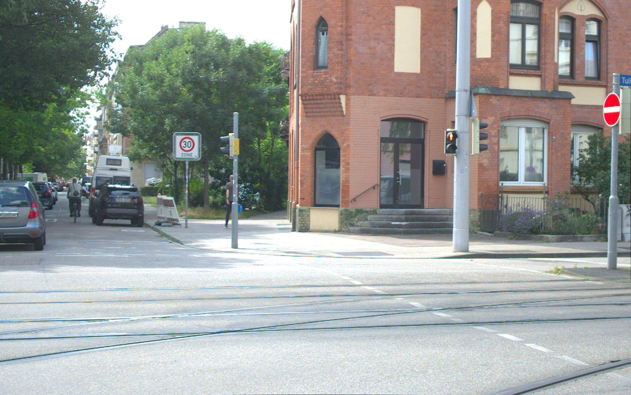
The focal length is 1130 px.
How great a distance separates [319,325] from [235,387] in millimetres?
3922

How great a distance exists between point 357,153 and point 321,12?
14.7 ft

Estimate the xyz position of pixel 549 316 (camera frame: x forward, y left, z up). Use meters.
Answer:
(13.33, -2.80, -1.45)

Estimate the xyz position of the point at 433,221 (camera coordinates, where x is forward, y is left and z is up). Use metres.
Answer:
(34.35, -3.67, -0.86)

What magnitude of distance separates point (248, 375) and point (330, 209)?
86.3 ft

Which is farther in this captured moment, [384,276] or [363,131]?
[363,131]

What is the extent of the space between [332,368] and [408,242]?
21.5 m

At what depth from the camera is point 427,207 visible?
35.6 meters

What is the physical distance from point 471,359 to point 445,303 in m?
4.69

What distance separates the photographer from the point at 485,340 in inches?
436

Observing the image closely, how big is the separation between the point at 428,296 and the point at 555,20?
21.1 metres

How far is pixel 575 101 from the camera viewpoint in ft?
115

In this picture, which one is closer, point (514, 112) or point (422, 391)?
point (422, 391)

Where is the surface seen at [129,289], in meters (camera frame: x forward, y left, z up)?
(15.85, 2.58, -1.34)

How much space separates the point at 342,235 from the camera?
109 ft

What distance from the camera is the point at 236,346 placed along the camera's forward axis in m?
10.3

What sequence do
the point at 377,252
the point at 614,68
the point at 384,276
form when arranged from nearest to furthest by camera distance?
the point at 384,276, the point at 377,252, the point at 614,68

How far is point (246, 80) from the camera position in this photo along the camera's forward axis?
54.8 m

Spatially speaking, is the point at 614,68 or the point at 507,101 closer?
the point at 507,101

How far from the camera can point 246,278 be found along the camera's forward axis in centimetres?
1762

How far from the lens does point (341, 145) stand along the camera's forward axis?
4037 centimetres

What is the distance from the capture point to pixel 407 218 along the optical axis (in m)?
34.2

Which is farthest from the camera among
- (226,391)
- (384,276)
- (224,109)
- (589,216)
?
(224,109)
